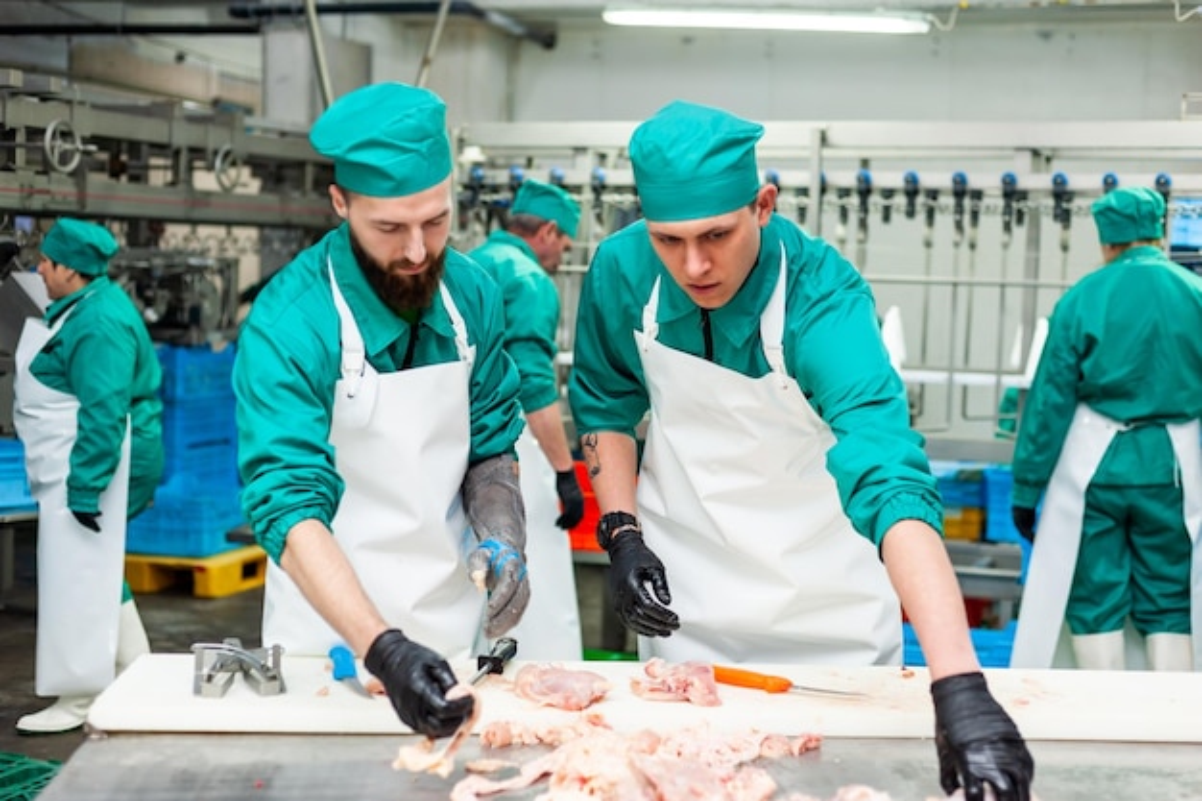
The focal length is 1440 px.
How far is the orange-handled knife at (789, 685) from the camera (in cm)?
244.1
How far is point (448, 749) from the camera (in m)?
2.08
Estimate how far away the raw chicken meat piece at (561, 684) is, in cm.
237.1
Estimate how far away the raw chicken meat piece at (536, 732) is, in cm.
220.7
